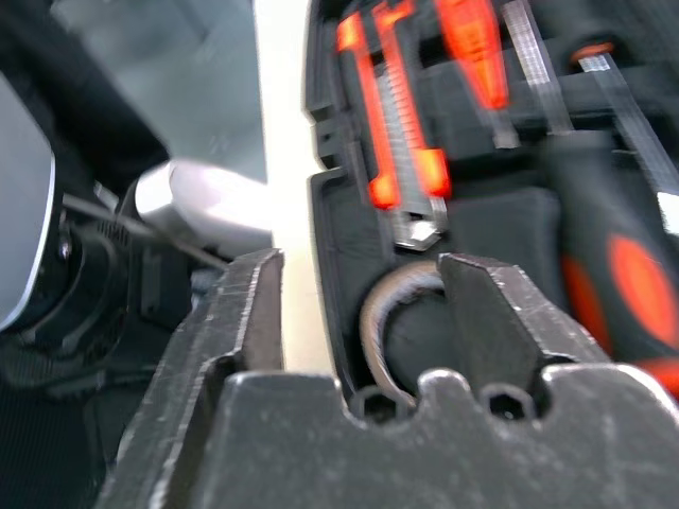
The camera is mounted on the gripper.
[request] What depth would a depth sensor at the camera report for the roll near (396, 317)?
[reply] 14 cm.
[request] distance from camera to point (429, 240)?
[reply] 15 cm.
[request] Determine whether point (514, 19) or point (152, 257) is closer to the camera.
[reply] Point (514, 19).
[request] Need depth of point (124, 256) from the camera.
[reply] 28 cm.
[request] Estimate the distance between the camera and point (219, 314).
[reply] 7 cm.
[request] Range to point (521, 346)?
[reply] 7 cm.
